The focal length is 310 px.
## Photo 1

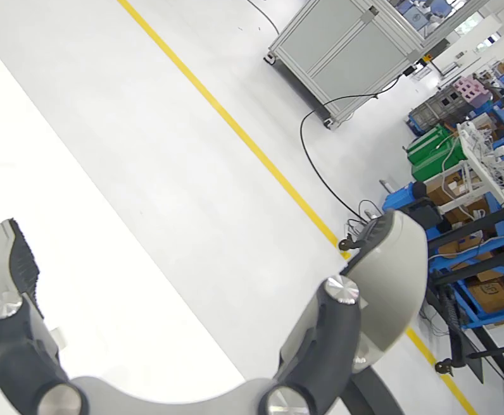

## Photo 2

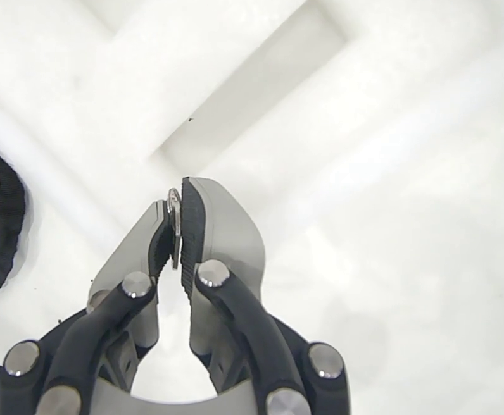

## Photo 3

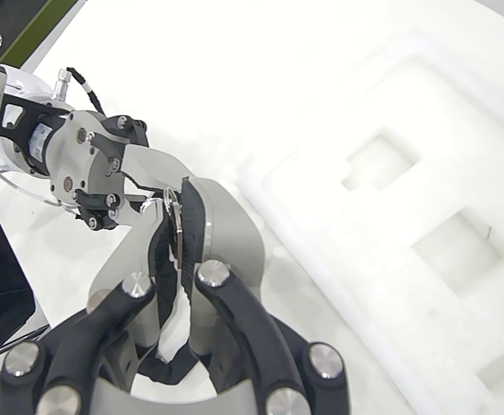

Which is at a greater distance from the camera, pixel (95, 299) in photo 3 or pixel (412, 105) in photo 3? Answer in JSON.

{"estimate": "pixel (412, 105) in photo 3"}

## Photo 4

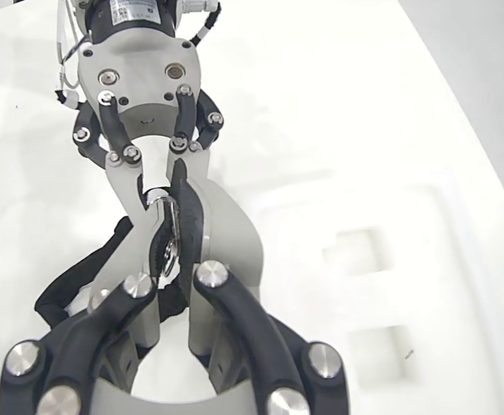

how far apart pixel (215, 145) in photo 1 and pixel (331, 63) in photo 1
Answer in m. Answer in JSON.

{"estimate_m": 1.62}

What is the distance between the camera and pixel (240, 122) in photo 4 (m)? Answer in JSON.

{"estimate_m": 0.37}

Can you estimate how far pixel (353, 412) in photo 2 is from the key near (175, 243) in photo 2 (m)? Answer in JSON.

{"estimate_m": 0.23}

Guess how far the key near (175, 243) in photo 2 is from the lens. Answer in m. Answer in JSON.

{"estimate_m": 0.12}

